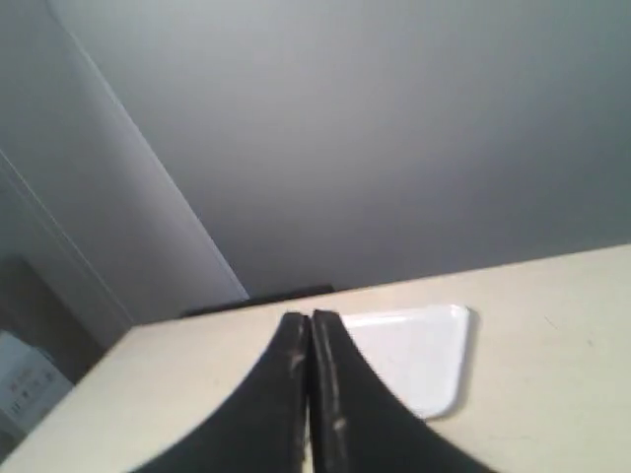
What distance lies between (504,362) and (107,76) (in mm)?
1089

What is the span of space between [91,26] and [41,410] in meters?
1.40

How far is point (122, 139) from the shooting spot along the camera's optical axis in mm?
1301

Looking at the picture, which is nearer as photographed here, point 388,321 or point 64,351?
point 388,321

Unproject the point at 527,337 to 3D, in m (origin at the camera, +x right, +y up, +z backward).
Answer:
(0.259, -0.147, -0.593)

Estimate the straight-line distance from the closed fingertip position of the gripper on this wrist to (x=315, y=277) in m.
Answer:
1.16

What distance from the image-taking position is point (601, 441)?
44.6cm

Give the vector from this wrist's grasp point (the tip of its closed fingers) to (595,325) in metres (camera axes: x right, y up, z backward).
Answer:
(0.325, -0.094, -0.445)

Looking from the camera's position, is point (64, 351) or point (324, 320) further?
point (64, 351)

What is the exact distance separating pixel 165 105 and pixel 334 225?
49.9cm

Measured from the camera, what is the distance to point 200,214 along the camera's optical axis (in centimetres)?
132.0

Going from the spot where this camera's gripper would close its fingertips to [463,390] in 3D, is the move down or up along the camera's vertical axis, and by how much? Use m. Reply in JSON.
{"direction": "down", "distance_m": 0.170}

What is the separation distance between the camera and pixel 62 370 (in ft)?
6.28

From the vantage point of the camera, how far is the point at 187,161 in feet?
4.06

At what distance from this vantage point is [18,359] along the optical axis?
1791 mm

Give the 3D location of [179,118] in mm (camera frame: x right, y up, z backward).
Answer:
(-324, 236, -1177)

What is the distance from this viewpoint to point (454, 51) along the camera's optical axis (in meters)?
0.85

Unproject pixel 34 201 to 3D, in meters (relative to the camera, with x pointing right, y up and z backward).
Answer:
(-0.915, 0.049, -1.602)

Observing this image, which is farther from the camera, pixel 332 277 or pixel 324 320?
pixel 332 277

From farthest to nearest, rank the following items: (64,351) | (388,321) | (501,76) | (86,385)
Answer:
(64,351) → (86,385) → (501,76) → (388,321)

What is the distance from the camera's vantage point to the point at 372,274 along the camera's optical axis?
1183mm

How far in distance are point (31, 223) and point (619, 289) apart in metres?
1.71

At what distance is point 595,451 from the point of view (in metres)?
0.44

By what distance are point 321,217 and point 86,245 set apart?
0.90 m

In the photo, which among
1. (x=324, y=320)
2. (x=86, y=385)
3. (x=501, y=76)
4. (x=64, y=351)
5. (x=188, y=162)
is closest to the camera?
(x=324, y=320)

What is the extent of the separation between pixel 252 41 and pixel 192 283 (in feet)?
2.62

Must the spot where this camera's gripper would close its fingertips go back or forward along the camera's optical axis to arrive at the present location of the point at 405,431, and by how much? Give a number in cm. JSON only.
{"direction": "back", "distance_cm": 5.1}
